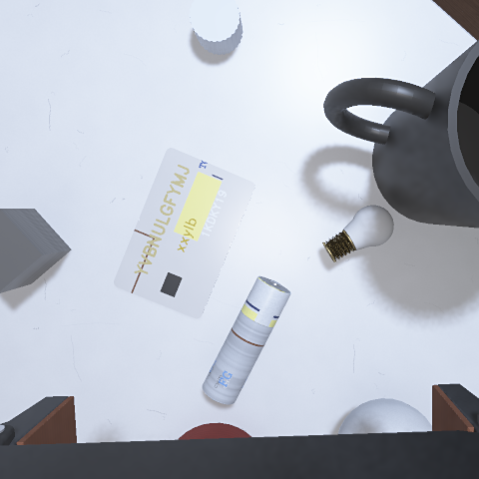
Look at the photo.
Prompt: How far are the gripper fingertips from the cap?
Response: 191 mm

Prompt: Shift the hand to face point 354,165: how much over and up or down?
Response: Right 50 mm, up 90 mm

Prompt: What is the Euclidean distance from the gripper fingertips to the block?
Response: 159 mm

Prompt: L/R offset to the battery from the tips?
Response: Left 12 mm

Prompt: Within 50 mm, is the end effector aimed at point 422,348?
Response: No

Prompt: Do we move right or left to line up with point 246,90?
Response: Left

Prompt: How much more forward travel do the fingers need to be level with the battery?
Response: 99 mm

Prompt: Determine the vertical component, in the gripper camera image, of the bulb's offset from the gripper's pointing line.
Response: Up 52 mm

